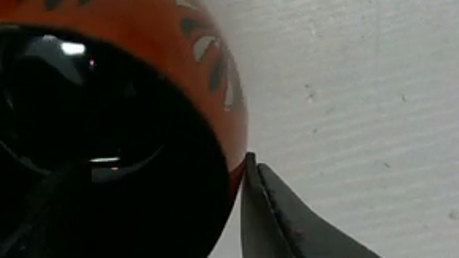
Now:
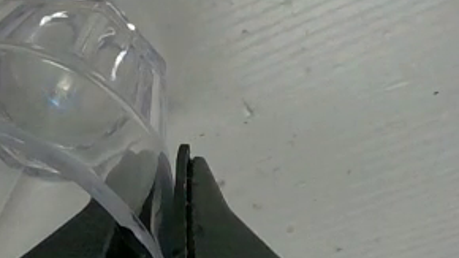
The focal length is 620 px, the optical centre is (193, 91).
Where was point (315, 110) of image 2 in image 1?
out of view
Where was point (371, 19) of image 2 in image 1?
out of view
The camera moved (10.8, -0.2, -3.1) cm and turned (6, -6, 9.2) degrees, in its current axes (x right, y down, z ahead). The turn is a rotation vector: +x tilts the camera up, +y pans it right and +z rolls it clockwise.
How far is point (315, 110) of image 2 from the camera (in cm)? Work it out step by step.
In image 1: out of view, so can't triangulate
Depth by eye ~ 20.6 cm
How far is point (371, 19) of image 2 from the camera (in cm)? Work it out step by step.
In image 1: out of view, so can't triangulate
Depth by eye ~ 19.5 cm
